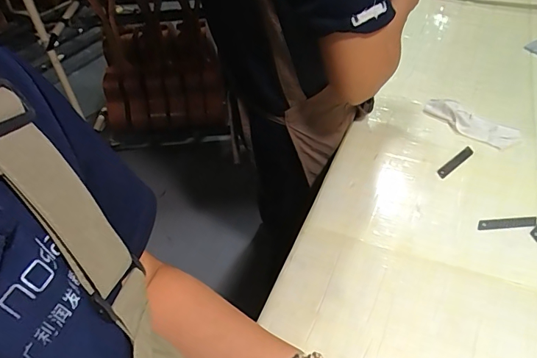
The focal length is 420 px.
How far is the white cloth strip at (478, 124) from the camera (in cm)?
77.7
